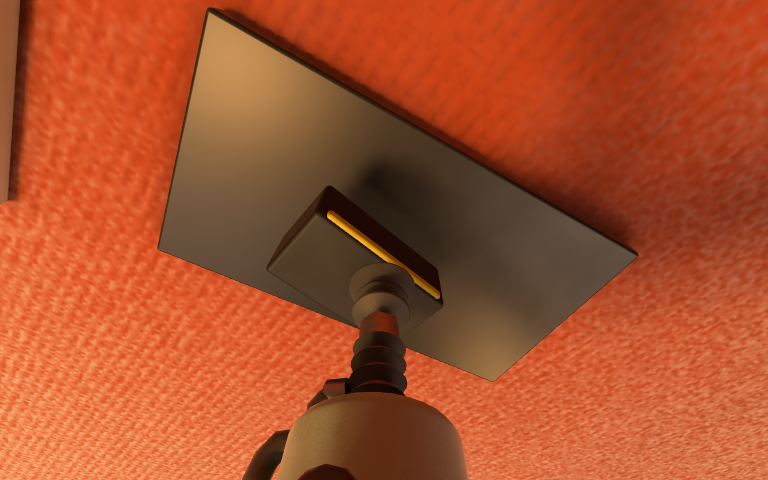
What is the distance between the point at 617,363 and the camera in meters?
0.245

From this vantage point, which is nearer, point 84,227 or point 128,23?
point 128,23

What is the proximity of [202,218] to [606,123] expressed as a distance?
20.9 cm

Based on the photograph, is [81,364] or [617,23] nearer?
[617,23]

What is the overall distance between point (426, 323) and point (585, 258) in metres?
0.100

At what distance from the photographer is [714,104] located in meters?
0.152

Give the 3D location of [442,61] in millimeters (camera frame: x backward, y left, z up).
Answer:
(-146, -26, 79)

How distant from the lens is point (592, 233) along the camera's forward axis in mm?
175

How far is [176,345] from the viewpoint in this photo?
0.247 metres

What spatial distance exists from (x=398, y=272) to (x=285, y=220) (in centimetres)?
8.5

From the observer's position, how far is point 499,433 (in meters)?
0.298

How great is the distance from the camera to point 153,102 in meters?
0.158

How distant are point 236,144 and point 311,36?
0.193ft

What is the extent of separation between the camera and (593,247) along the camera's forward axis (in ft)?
0.590

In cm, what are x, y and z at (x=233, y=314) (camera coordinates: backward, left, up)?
(-22.9, 10.5, -5.2)

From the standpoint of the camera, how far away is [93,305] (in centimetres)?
22.8

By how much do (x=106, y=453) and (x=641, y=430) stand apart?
511 millimetres

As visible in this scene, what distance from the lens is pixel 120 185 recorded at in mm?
181

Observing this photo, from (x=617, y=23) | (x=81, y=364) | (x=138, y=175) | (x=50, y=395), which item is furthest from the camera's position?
(x=50, y=395)

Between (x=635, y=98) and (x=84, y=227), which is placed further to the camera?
(x=84, y=227)

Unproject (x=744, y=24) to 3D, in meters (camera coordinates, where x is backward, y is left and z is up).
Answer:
(-0.136, -0.149, 0.089)

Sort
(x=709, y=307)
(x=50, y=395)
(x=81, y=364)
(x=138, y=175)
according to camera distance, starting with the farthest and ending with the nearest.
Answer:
1. (x=50, y=395)
2. (x=81, y=364)
3. (x=709, y=307)
4. (x=138, y=175)

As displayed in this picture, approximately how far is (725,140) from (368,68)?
0.176 meters
